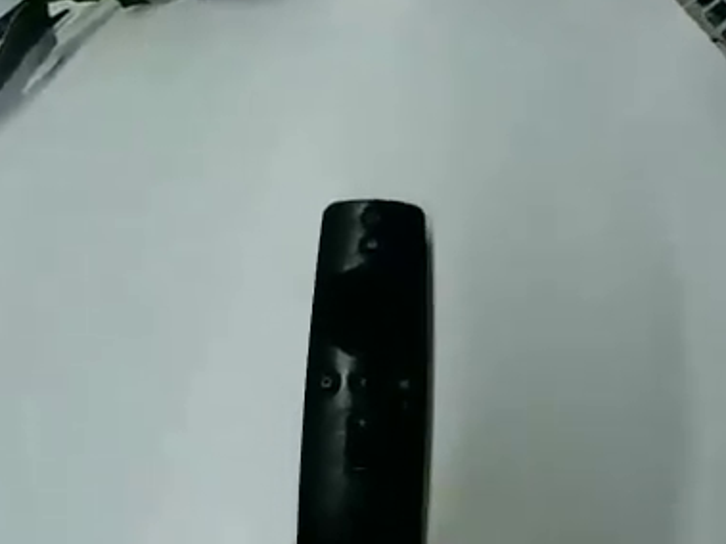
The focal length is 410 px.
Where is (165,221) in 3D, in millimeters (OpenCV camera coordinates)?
(-87, -27, 166)

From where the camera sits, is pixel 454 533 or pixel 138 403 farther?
pixel 138 403

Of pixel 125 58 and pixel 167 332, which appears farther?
pixel 125 58

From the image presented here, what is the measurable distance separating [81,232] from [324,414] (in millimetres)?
160

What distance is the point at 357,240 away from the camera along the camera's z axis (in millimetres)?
129

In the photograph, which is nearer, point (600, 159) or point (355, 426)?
point (355, 426)

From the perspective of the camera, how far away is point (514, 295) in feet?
0.460

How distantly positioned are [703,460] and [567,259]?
0.336ft

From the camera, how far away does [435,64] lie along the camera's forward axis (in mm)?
203

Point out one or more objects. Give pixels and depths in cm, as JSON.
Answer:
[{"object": "white table", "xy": [612, 317], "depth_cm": 13.5}, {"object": "remote control", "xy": [359, 422], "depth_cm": 10.7}]

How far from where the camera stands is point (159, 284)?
152mm

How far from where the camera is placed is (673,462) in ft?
0.355

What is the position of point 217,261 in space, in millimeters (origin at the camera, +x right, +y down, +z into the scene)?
(-57, -6, 154)

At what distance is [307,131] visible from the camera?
182 millimetres

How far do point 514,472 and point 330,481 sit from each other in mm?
61

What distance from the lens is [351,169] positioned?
16.9 cm

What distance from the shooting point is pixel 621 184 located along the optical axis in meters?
0.163

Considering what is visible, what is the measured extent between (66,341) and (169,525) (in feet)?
0.314
